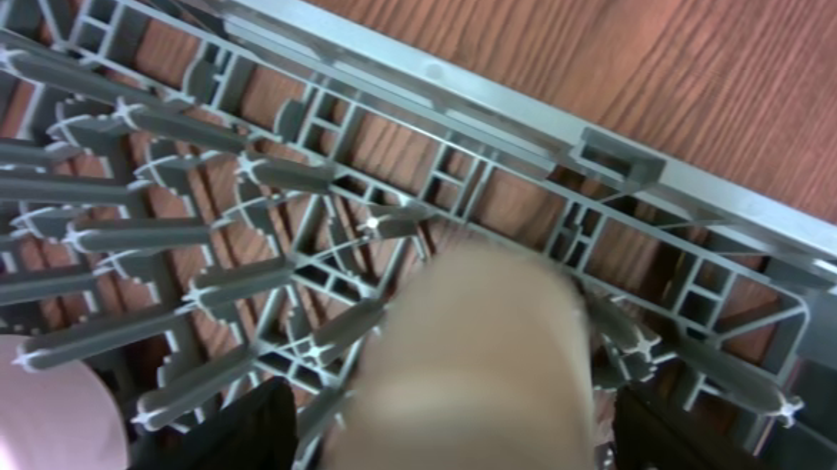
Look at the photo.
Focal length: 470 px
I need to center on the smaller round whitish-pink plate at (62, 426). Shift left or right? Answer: Left!
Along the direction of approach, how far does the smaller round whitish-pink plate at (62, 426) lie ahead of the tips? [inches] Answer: The smaller round whitish-pink plate at (62, 426): 3.1 inches.
